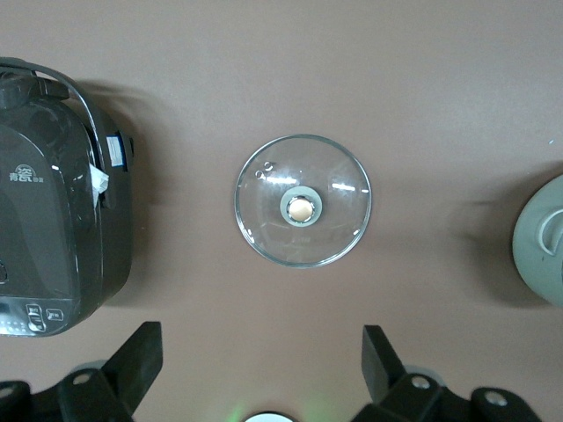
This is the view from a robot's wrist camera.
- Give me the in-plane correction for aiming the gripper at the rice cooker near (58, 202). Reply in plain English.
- The offset is 27.4 cm left and 5.4 cm up.
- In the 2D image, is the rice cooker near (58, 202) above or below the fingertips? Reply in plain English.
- In the 2D image, the rice cooker near (58, 202) is above the fingertips.
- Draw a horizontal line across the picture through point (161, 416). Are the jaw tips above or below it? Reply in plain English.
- In the picture, the jaw tips are above point (161, 416).
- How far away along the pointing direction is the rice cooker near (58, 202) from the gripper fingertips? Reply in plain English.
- Estimated 26.6 cm.
